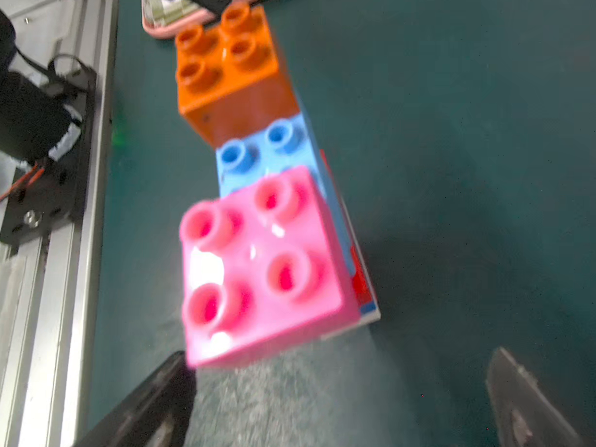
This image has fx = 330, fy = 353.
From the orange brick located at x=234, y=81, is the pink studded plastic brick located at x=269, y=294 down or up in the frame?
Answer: down
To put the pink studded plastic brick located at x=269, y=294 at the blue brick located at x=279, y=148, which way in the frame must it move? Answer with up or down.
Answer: up
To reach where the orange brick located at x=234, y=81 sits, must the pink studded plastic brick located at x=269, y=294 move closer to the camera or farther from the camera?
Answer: farther
